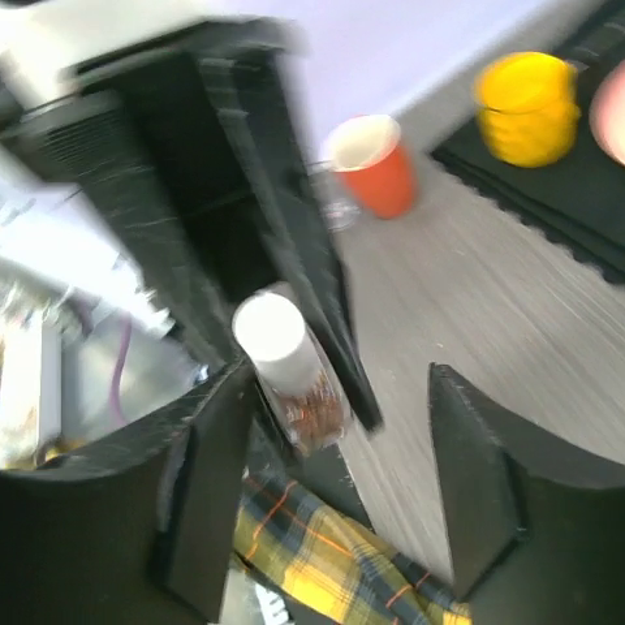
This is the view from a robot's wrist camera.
> Does the orange cup @ <367, 155> sit sideways between the yellow cup @ <529, 113> and the image's right edge?
no
> If the yellow cup @ <529, 113> is the target, which direction of camera turn would correct the aim, right or left?
right
